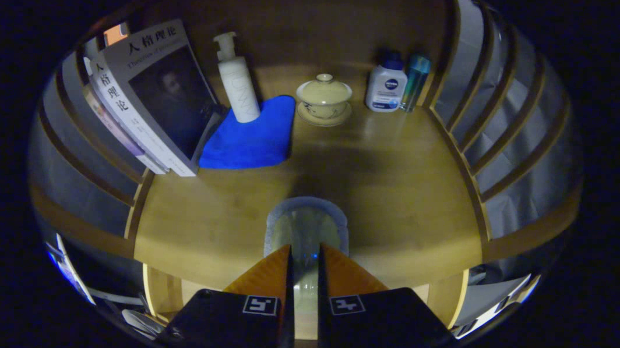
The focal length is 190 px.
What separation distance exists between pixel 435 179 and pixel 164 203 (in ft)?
1.34

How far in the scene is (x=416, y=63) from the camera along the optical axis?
0.21m

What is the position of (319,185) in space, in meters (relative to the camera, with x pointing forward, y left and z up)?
(0.231, -0.011, -0.017)

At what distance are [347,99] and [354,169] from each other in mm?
113

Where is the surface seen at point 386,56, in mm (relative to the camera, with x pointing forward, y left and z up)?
(208, -115, 201)

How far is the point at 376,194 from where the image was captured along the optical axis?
0.22 m

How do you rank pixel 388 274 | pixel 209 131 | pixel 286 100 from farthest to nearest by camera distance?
1. pixel 286 100
2. pixel 209 131
3. pixel 388 274

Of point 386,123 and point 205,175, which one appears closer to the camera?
point 205,175

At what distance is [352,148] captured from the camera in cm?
26.1

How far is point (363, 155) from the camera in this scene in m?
0.25

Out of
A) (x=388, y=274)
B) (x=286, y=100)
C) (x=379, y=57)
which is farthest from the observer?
(x=286, y=100)

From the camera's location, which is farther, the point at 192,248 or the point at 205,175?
the point at 205,175

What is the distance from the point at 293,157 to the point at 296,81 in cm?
15.8

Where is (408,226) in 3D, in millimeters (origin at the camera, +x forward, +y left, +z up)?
(192, -117, -71)

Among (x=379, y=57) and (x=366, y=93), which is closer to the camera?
(x=379, y=57)

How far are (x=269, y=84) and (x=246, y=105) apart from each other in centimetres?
6.4

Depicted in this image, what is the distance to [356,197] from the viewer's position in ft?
0.72

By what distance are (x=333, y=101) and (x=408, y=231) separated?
0.21 m

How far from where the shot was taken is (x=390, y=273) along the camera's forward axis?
6.44 inches

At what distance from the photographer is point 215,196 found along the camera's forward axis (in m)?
0.23

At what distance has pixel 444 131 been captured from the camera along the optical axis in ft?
0.85

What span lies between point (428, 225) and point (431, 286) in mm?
92

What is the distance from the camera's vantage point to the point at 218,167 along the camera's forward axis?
24.7 cm
